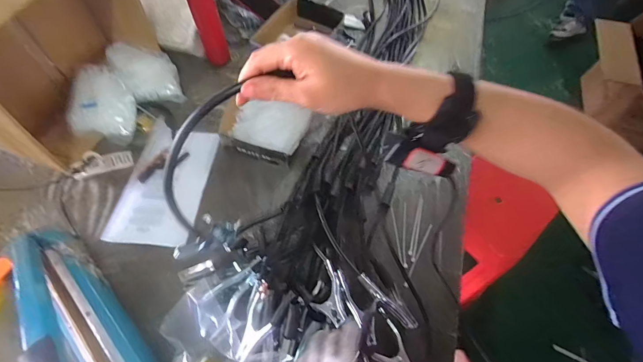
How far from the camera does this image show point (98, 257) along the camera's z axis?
2.221ft

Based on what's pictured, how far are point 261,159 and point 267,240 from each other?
0.197 m

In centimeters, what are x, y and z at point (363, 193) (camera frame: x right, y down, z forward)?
(9.2, 2.7, 73.3)

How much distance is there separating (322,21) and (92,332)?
929mm

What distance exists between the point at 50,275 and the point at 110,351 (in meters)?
0.171

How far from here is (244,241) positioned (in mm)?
690

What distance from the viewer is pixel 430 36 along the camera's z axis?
106.3 centimetres

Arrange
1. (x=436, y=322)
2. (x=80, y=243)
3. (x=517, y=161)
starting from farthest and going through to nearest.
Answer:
(x=80, y=243), (x=436, y=322), (x=517, y=161)

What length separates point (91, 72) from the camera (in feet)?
2.805

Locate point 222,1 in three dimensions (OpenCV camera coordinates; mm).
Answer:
(-289, -526, 995)

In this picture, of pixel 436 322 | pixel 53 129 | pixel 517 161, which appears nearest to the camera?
pixel 517 161

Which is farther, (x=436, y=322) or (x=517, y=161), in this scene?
(x=436, y=322)

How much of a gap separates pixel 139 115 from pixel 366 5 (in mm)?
767

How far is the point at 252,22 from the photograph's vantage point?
0.975 metres

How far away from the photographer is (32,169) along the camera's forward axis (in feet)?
2.589

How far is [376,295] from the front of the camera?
1.957ft

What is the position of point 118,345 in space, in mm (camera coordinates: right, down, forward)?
(-329, 268, 549)

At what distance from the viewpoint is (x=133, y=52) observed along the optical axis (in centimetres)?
89.9

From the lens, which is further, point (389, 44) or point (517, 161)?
point (389, 44)

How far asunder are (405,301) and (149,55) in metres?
0.879

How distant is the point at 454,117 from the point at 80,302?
2.126ft

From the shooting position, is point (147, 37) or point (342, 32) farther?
point (342, 32)

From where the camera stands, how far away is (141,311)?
64.7 centimetres
